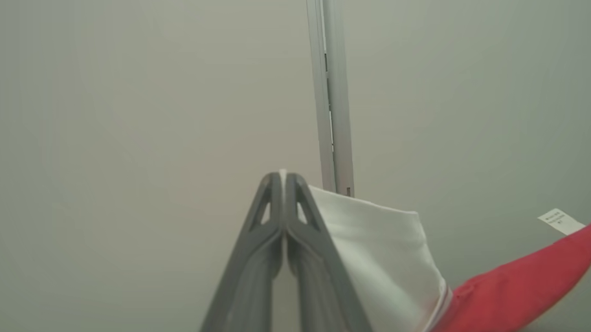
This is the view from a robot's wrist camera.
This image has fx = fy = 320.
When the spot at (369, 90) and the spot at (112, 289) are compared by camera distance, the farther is the spot at (369, 90).
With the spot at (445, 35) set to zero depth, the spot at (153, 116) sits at -6 in.
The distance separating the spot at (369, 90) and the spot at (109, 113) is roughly 19 in.
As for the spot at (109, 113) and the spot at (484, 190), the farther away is the spot at (484, 190).
